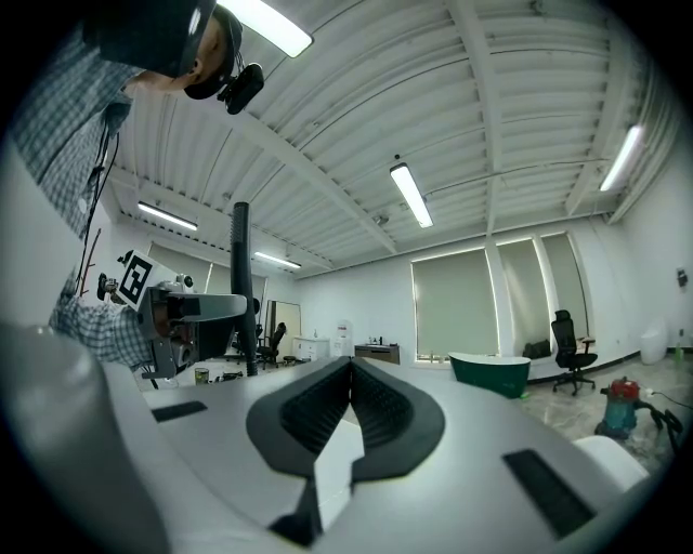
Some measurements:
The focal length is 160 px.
The spot at (367, 343) or the spot at (495, 227): which one is farther away from the camera? Return JSON. Answer: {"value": "spot at (367, 343)"}
Could you tell me how far apart the spot at (479, 328) and the spot at (331, 134) really are in metres? Roughly is fine. Return JSON. Answer: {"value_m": 3.9}
From the camera, how far is the spot at (331, 134) in metres? Roughly is fine. Return JSON. Answer: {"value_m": 1.4}
is the spot at (446, 263) closer than 2 meters to the camera
Return JSON. Answer: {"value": false}
Nearer to camera: the spot at (479, 328), or the spot at (337, 133)? Return JSON. Answer: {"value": "spot at (337, 133)"}
How far is the spot at (367, 343) from the spot at (401, 302) in metres? Roughly is fine. Return JSON. Answer: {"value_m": 1.3}
